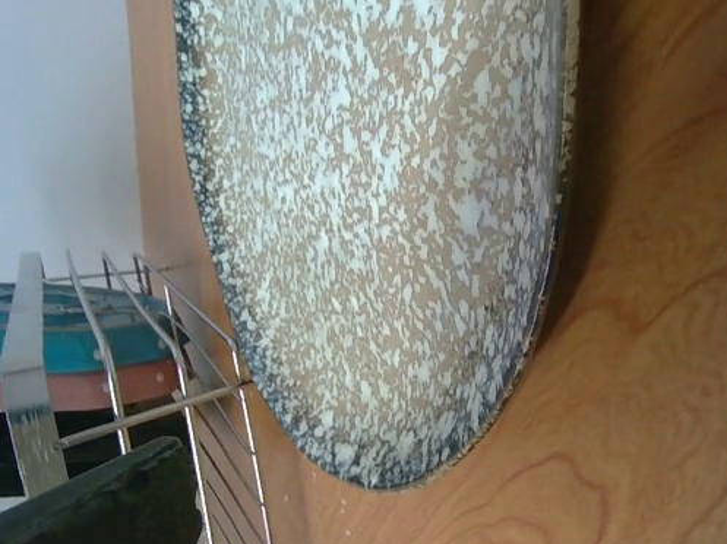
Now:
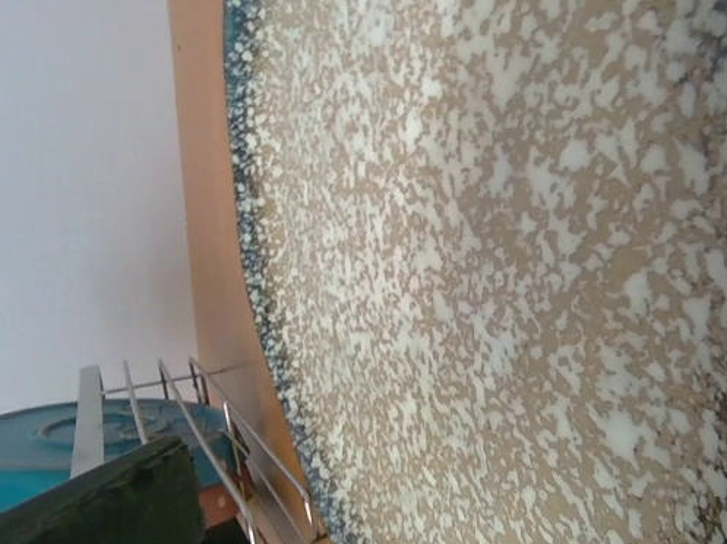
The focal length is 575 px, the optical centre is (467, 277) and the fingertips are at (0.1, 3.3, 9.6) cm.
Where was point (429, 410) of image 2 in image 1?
[337, 241]
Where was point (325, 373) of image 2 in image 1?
[256, 234]
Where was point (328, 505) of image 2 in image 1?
[253, 352]
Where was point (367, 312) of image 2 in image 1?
[292, 162]
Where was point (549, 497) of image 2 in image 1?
[421, 288]
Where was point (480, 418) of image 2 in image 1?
[374, 235]
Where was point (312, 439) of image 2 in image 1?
[242, 296]
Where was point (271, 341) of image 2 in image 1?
[208, 208]
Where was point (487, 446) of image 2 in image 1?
[379, 258]
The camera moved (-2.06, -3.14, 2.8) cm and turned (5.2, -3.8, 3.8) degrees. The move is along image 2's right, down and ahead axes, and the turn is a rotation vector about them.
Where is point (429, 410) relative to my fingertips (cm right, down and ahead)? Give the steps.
Match in image 1: (337, 241)
Lens distortion: small
Without the rotation = (337, 241) rotated by (-5.2, 3.8, -3.8) degrees = (376, 301)
Shift in y = 301 - 410 = -109 px
Pixels from centre = 301 - 277 = 24 px
Depth = (focal length × move down - pixels from centre × move ahead) / shift = (575 × (-3.14) - 24 × 2.8) / (-109) = (-1805.5 - 67.2) / (-109) = -1872.7 / (-109) = 17.2 cm
Right of the camera = (x - centre x) × depth / focal length = (429 - 467) × 17.2 / 575 = -1.1 cm
Down from the camera = (y - centre y) × depth / focal length = (410 - 277) × 17.2 / 575 = 4.0 cm
Offset = (right, down, depth) - fingertips = (-1.1, 4.0, 17.2) - (0.1, 3.3, 9.6) = (-1.2, 0.7, 7.6) cm
Would the fingertips close on that exact spot? no
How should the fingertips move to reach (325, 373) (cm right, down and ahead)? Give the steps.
Match in image 1: (256, 234)
Lens distortion: small
Without the rotation = (256, 234) rotated by (-5.2, 3.8, -3.8) degrees = (298, 299)
Shift in y = 299 - 373 = -74 px
Pixels from centre = 299 - 277 = 22 px
Depth = (focal length × move down - pixels from centre × move ahead) / shift = (575 × (-3.14) - 22 × 2.8) / (-74) = (-1805.5 - 61.6) / (-74) = -1867.1 / (-74) = 25.2 cm
Right of the camera = (x - centre x) × depth / focal length = (325 - 467) × 25.2 / 575 = -6.2 cm
Down from the camera = (y - centre y) × depth / focal length = (373 - 277) × 25.2 / 575 = 4.2 cm
Offset = (right, down, depth) - fingertips = (-6.2, 4.2, 25.2) - (0.1, 3.3, 9.6) = (-6.3, 0.9, 15.6) cm
Would the fingertips close on that exact spot? no
